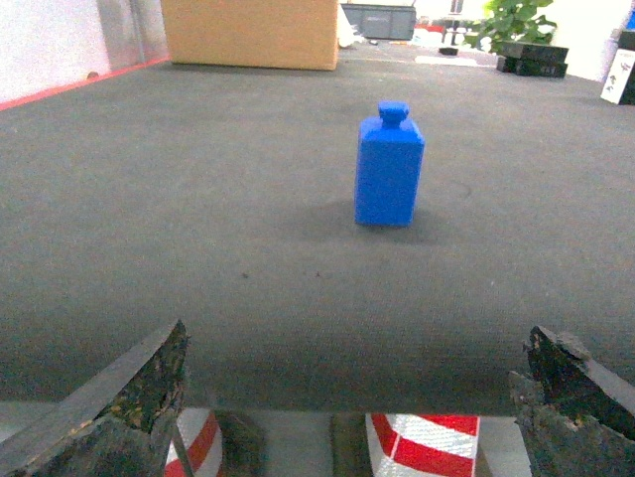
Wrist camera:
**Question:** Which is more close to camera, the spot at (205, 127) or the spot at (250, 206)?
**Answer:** spot at (250, 206)

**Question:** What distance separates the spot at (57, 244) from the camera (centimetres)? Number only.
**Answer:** 28.7

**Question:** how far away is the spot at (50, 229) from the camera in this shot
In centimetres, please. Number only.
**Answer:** 30.5

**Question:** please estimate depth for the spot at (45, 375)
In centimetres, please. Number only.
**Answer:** 22.3

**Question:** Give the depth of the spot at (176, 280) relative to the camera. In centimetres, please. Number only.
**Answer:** 25.9

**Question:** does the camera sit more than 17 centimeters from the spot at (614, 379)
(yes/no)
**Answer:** No.

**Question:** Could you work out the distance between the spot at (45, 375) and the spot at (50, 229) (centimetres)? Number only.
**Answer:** 13.1

